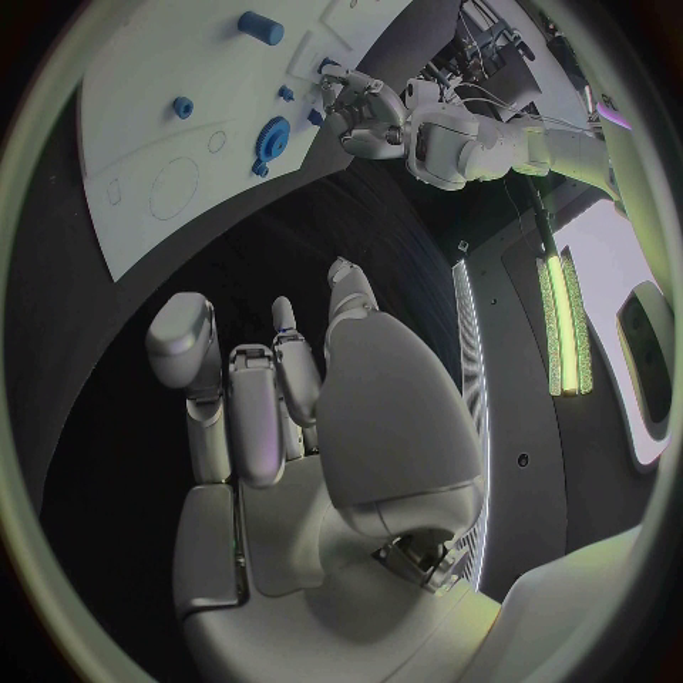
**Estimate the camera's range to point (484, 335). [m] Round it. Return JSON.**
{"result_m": 1.53}

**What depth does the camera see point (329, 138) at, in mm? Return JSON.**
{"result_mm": 372}

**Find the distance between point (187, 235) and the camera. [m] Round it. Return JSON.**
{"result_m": 0.21}

